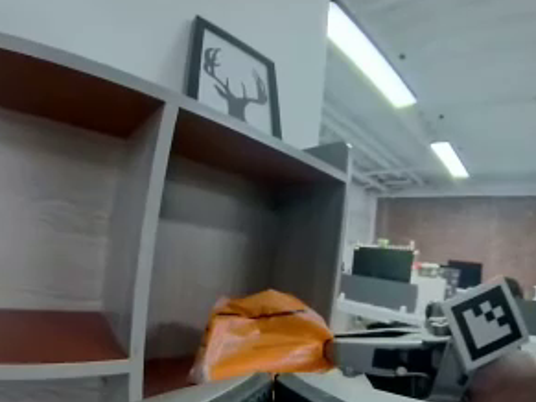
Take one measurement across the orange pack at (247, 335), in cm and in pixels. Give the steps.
Actual size: about 13.2 cm
Endpoints: (203, 339), (326, 328)
Apparent size = sqrt((326 - 203)^2 + (339 - 328)^2) = 123 px
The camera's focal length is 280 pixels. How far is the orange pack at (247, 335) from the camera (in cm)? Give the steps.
Distance from the camera = focal length * actual size / apparent size = 280 * 13.2 / 123 = 30.0 cm
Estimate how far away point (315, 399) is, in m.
0.09
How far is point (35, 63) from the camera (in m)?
0.14
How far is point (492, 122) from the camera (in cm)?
247.7
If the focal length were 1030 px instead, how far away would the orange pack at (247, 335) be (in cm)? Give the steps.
Distance from the camera = focal length * actual size / apparent size = 1030 * 13.2 / 123 = 110.5 cm
